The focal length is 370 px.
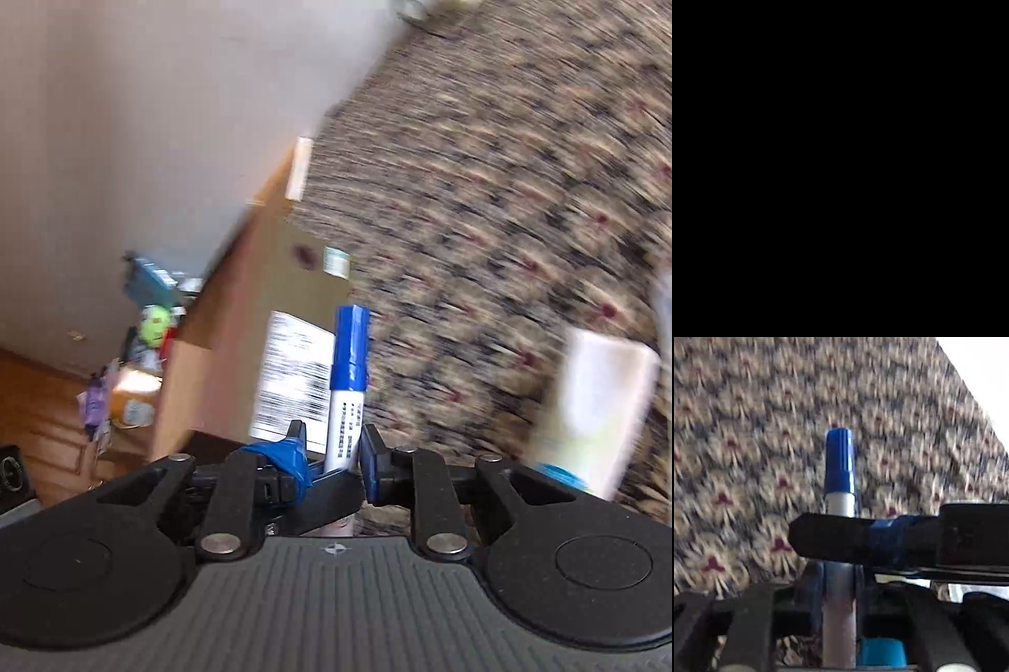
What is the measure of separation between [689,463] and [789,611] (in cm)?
21.1

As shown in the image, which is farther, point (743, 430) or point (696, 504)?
point (743, 430)

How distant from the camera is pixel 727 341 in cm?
35.1

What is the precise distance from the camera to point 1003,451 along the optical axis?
39.8 cm

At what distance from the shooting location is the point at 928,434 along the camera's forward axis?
0.369 m

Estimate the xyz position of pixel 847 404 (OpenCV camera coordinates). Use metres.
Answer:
(0.006, -0.097, 0.354)

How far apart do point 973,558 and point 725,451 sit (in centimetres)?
22.6

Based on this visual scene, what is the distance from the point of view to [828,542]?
14.7 centimetres

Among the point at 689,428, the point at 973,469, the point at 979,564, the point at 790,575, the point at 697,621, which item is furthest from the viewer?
the point at 973,469

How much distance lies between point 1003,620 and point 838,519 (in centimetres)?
8.1

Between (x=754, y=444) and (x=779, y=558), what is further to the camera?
(x=754, y=444)

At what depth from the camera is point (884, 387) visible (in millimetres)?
386

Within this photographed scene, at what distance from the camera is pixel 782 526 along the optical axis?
0.883 ft

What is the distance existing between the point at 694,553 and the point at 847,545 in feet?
0.460

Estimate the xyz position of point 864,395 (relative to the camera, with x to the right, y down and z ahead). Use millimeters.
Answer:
(23, -111, 370)

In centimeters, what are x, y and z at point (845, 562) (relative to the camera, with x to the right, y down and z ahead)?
(0.1, 2.3, 14.7)

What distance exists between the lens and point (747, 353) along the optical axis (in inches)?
13.82

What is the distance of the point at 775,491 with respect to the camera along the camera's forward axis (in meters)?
0.282

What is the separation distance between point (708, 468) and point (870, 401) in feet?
0.585

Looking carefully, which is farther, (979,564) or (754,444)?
(754,444)

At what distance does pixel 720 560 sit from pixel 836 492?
114 mm

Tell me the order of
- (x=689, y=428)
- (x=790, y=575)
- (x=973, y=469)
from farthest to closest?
(x=973, y=469) → (x=689, y=428) → (x=790, y=575)

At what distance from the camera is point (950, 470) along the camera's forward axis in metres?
0.352
